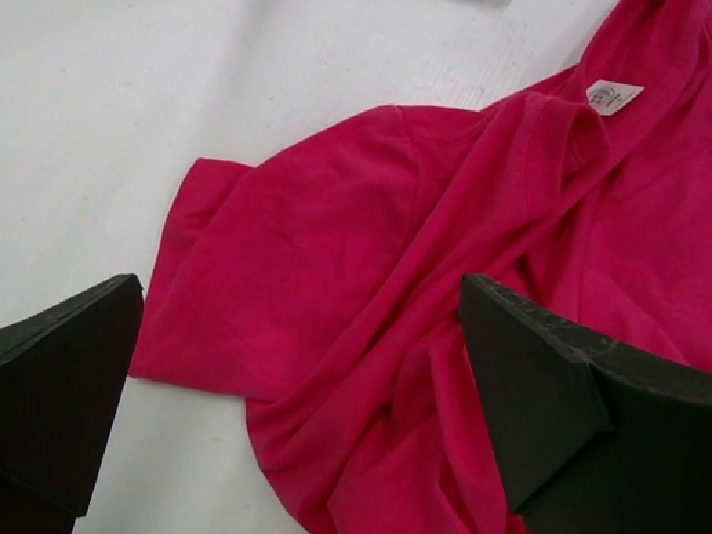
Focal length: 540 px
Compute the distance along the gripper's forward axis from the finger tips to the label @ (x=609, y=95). 0.171 m in the pointing direction.
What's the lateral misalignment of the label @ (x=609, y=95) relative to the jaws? Maybe 0.175 m to the right.
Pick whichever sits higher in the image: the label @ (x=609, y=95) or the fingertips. In the image, the label @ (x=609, y=95) appears higher than the fingertips.
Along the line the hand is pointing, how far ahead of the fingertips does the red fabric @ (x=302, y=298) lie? 0.085 m from the fingertips.
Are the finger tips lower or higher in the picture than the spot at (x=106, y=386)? In the picture, the finger tips appear higher than the spot at (x=106, y=386).
